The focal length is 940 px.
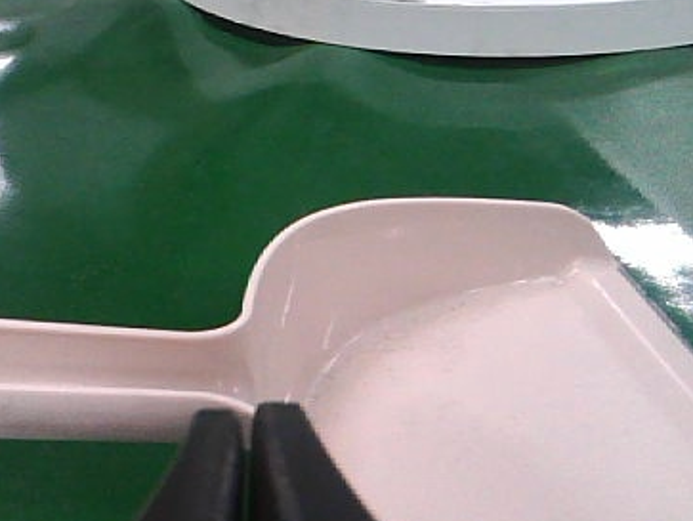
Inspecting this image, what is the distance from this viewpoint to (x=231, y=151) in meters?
0.49

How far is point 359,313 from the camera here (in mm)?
343

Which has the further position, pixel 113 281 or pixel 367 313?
pixel 113 281

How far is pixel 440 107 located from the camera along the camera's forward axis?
1.741 feet

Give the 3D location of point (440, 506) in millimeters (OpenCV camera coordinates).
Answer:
(27, 72, 285)

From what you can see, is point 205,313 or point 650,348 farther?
point 205,313

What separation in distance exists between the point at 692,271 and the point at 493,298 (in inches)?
3.21

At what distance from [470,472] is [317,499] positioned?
0.21 m

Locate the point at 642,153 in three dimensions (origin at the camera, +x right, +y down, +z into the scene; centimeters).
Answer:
(14.2, -5.2, 47.7)

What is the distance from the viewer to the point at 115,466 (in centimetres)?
30.0

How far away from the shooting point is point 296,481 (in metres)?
0.10

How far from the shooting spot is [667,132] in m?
0.49

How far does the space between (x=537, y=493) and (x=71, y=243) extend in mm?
233

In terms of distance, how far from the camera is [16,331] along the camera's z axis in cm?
22.5

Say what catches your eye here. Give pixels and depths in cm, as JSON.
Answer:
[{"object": "dustpan", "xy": [480, 392], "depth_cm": 32.5}]

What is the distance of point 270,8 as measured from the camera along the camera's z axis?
24.11 inches

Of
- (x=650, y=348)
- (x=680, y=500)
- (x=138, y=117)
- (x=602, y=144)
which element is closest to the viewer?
(x=680, y=500)

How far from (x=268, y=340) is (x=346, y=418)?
5.2 centimetres
